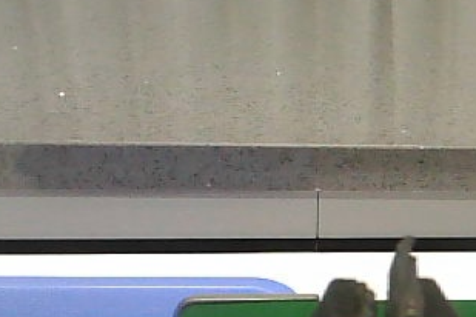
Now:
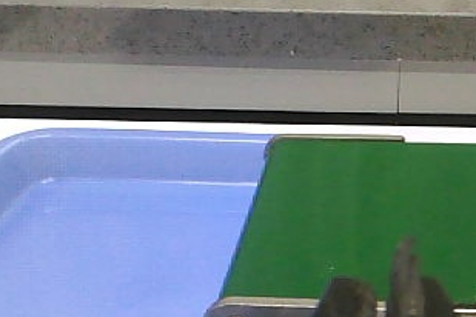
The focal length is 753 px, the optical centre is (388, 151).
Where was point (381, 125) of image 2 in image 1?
[300, 252]
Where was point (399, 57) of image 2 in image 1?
[318, 187]
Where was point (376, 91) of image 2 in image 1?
[295, 219]
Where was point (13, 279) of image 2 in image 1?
out of view
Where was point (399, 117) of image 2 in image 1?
[319, 242]
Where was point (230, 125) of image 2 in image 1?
[144, 256]
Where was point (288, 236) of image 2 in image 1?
out of view
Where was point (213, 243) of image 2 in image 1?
out of view
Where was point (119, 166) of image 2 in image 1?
out of view
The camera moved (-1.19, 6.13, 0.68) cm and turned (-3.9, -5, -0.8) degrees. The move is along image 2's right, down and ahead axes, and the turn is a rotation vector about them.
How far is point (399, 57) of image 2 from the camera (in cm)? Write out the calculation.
Same point in image 1: (318, 187)
Lens distortion: small
With the camera's turn undone = (318, 187) rotated by (3.9, 5, 0.8) degrees = (384, 135)
Shift in y = 135 - 57 = 78 px
Pixels from centre = 135 - 151 = -16 px
Depth = (focal length · move down - pixels from centre · move ahead) / shift = (753 · 6.13 - (-16) · 0.68) / 78 = (4615.89 - (-10.88)) / 78 = 4626.77 / 78 = 59.3 cm
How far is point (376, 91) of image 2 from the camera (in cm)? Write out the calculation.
Same point in image 1: (295, 219)
Lens distortion: small
With the camera's turn undone = (295, 219) rotated by (3.9, 5, 0.8) degrees = (361, 166)
Shift in y = 166 - 91 = 75 px
Pixels from centre = 166 - 151 = 15 px
Depth = (focal length · move down - pixels from centre · move ahead) / shift = (753 · 6.13 - 15 · 0.68) / 75 = (4615.89 - 10.2) / 75 = 4605.69 / 75 = 61.4 cm
